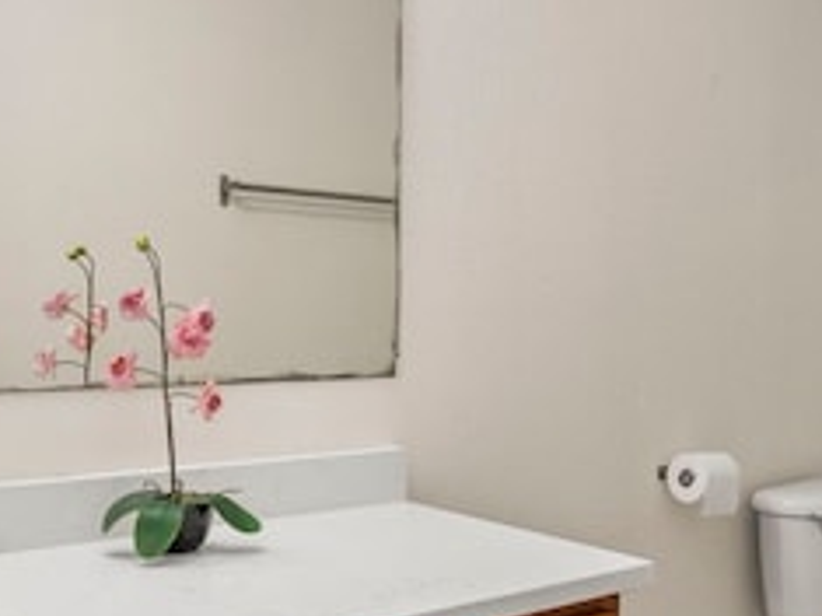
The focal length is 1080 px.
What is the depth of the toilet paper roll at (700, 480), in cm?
226.0
